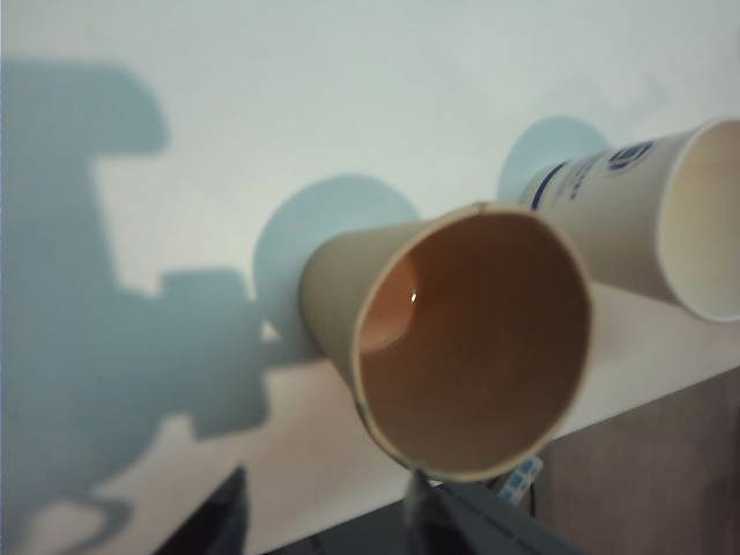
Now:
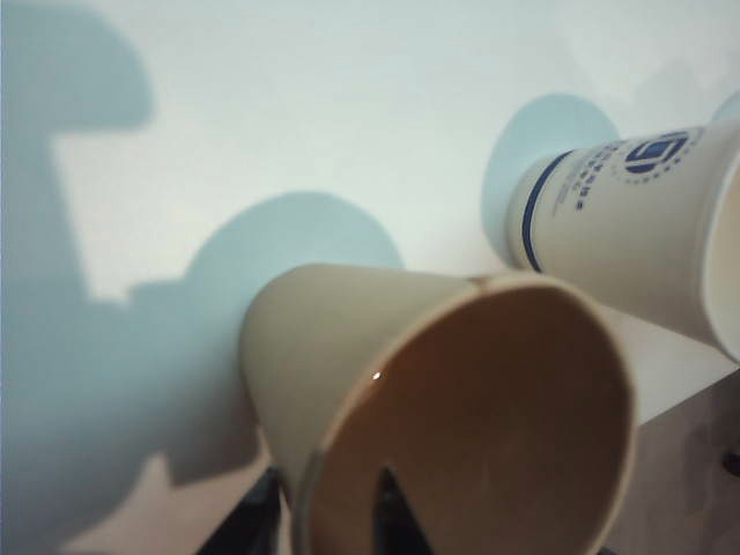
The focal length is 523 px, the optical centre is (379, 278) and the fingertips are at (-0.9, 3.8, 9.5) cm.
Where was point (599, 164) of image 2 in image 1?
[589, 166]
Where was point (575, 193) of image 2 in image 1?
[570, 188]
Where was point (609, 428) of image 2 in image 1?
[578, 336]
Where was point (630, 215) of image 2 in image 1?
[609, 199]
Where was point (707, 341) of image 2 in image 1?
[669, 302]
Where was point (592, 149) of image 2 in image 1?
[585, 157]
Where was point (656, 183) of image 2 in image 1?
[629, 174]
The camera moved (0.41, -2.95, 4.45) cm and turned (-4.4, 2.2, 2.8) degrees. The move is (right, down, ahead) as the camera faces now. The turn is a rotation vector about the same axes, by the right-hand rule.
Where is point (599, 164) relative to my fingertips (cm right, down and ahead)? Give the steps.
Same point in image 1: (589, 166)
Lens distortion: small
With the camera's turn undone = (589, 166) rotated by (4.4, -2.2, -2.8) degrees = (563, 115)
Parallax in y = 115 - 164 = -49 px
Pixels from centre = 115 - 278 = -163 px
Depth = (focal length · move down - pixels from centre · move ahead) / parallax = (523 · (-2.95) - (-163) · 4.45) / (-49) = (-1542.85 - (-725.35)) / (-49) = -817.5 / (-49) = 16.7 cm
Right of the camera = (x - centre x) · depth / focal length = (599 - 379) · 16.7 / 523 = 7.0 cm
Down from the camera = (y - centre y) · depth / focal length = (164 - 278) · 16.7 / 523 = -3.6 cm
From the fingertips = (right, down, depth) - fingertips = (7.0, -3.6, 16.7) - (-0.9, 3.8, 9.5) = (7.9, -7.4, 7.2) cm
If I closed now, would that point be between the fingertips? no
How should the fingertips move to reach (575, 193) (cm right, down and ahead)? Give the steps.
Same point in image 1: (570, 188)
Lens distortion: small
With the camera's turn undone = (570, 188) rotated by (4.4, -2.2, -2.8) degrees = (545, 139)
Parallax in y = 139 - 193 = -54 px
Pixels from centre = 139 - 278 = -139 px
Depth = (focal length · move down - pixels from centre · move ahead) / parallax = (523 · (-2.95) - (-139) · 4.45) / (-54) = (-1542.85 - (-618.55)) / (-54) = -924.3 / (-54) = 17.1 cm
Right of the camera = (x - centre x) · depth / focal length = (575 - 379) · 17.1 / 523 = 6.4 cm
Down from the camera = (y - centre y) · depth / focal length = (193 - 278) · 17.1 / 523 = -2.8 cm
From the fingertips = (right, down, depth) - fingertips = (6.4, -2.8, 17.1) - (-0.9, 3.8, 9.5) = (7.3, -6.6, 7.6) cm
If I closed now, would that point be between the fingertips? no
